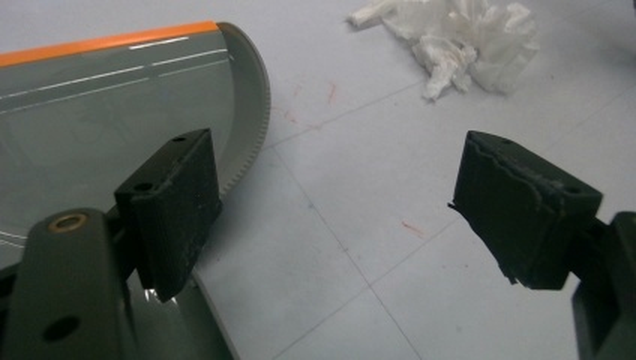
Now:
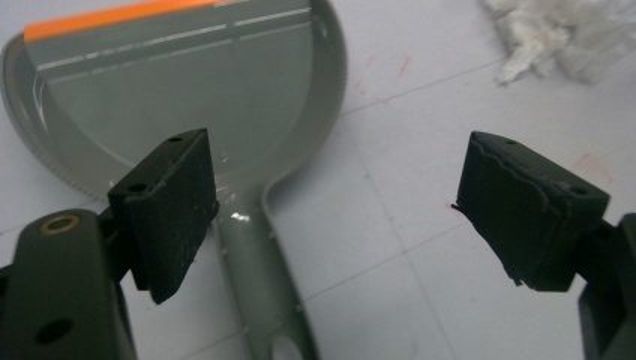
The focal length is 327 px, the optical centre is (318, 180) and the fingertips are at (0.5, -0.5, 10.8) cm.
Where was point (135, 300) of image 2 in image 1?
out of view
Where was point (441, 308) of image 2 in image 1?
[426, 347]
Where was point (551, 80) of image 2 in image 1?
[472, 94]
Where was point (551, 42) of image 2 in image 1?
[463, 58]
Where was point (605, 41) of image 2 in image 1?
[507, 54]
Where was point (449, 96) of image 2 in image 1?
[382, 116]
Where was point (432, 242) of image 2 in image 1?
[398, 268]
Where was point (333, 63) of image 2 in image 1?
[257, 93]
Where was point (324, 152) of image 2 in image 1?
[258, 186]
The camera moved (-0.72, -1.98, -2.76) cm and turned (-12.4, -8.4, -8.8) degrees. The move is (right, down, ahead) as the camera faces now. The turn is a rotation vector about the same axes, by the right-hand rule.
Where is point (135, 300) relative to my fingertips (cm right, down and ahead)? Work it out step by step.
In image 1: out of view, so can't triangulate
Estimated depth ~ 16.2 cm
Right of the camera = (x - centre x) * depth / focal length = (135 - 318) * 16.2 / 327 = -9.1 cm
Down from the camera = (y - centre y) * depth / focal length = (300 - 180) * 16.2 / 327 = 5.9 cm
Offset = (right, down, depth) - fingertips = (-9.1, 5.9, 16.2) - (0.5, -0.5, 10.8) = (-9.6, 6.4, 5.4) cm
Is that point where the fingertips would close? no
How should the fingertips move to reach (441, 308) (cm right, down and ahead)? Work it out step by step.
In image 1: (426, 347)
Lens distortion: small
With the camera's turn undone = (426, 347) rotated by (12.4, 8.4, 8.8) degrees = (449, 289)
Disparity in y = 289 - 308 = -19 px
Pixels from centre = 289 - 180 = 109 px
Depth = (focal length * move down - pixels from centre * move ahead) / disparity = (327 * (-1.98) - 109 * (-2.76)) / (-19) = (-647.46 - (-300.84)) / (-19) = -346.62 / (-19) = 18.2 cm
Right of the camera = (x - centre x) * depth / focal length = (441 - 318) * 18.2 / 327 = 6.8 cm
Down from the camera = (y - centre y) * depth / focal length = (308 - 180) * 18.2 / 327 = 7.1 cm
Offset = (right, down, depth) - fingertips = (6.8, 7.1, 18.2) - (0.5, -0.5, 10.8) = (6.3, 7.6, 7.4) cm
Is that point where the fingertips would close? no
